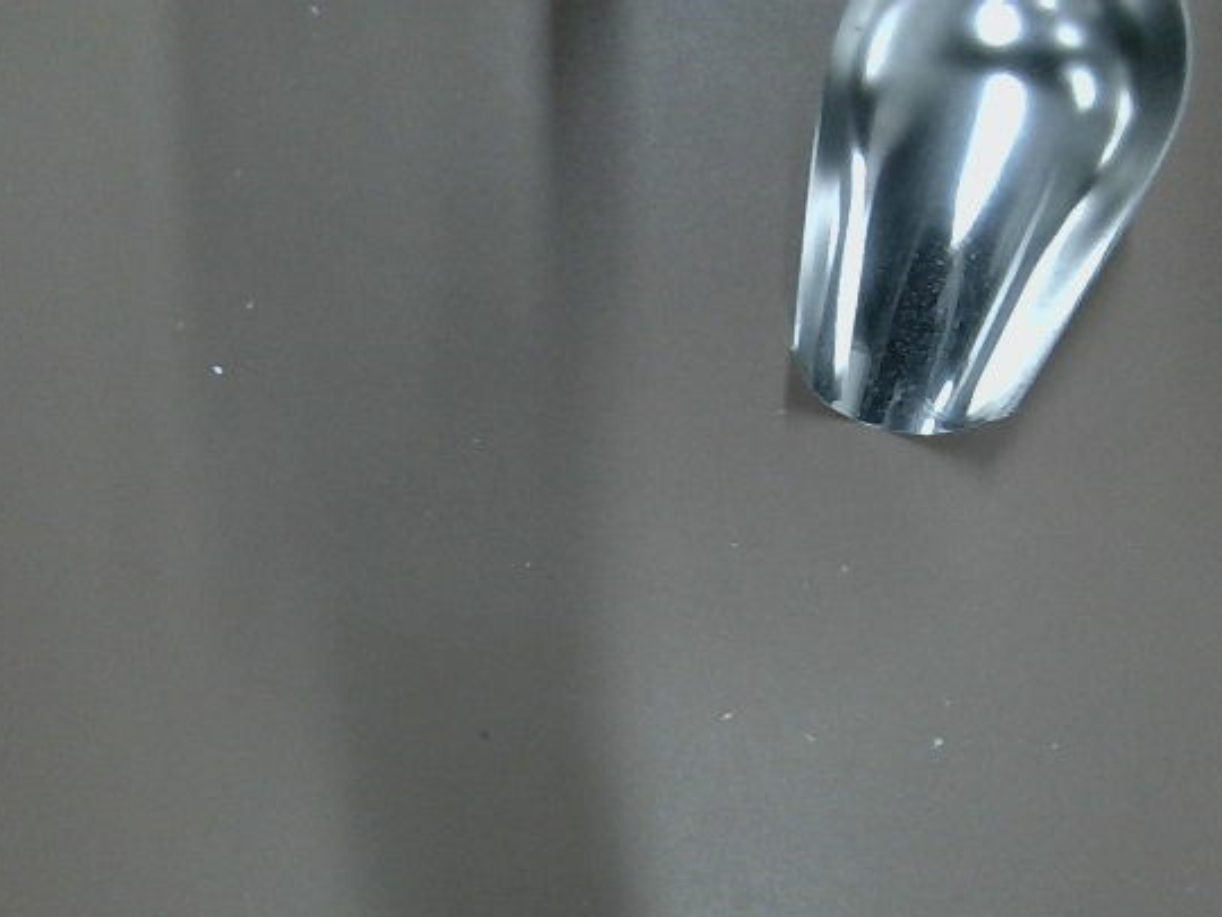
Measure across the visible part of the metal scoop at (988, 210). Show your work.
Real size ≈ 8.9 cm
Edge pixels: (811, 191), (1126, 226)
Size in pixels = √((1126 - 811)² + (226 - 191)²) = 317 px
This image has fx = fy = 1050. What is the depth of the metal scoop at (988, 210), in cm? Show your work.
Distance = focal length × real size / size in pixels = 1050 × 8.9 / 317 = 29.5 cm
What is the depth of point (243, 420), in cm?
34.2
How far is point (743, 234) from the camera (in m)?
0.329
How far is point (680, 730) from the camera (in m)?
0.339
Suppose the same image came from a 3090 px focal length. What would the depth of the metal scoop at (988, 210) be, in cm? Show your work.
Distance = focal length × real size / size in pixels = 3090 × 8.9 / 317 = 86.8 cm
